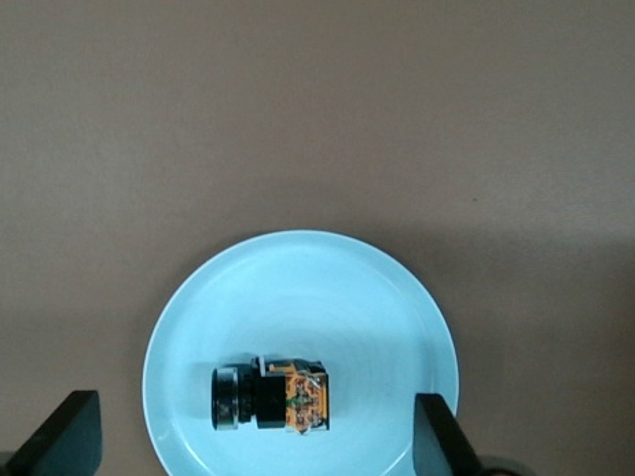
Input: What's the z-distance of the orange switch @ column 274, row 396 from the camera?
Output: 0.30 m.
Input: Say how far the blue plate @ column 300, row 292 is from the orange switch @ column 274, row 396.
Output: 0.06 m.
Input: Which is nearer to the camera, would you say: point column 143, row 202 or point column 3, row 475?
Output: Point column 3, row 475.
